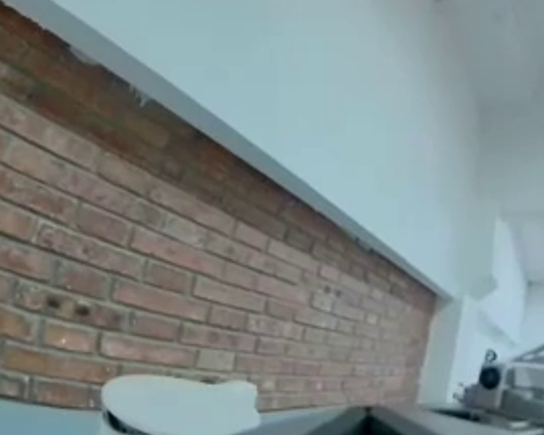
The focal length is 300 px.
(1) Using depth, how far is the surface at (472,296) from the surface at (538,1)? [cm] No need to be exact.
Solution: roughly 204 cm
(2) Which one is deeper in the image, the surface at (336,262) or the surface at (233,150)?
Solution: The more distant is the surface at (336,262).
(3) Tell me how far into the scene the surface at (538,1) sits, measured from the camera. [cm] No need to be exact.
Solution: Somewhere near 127 cm.
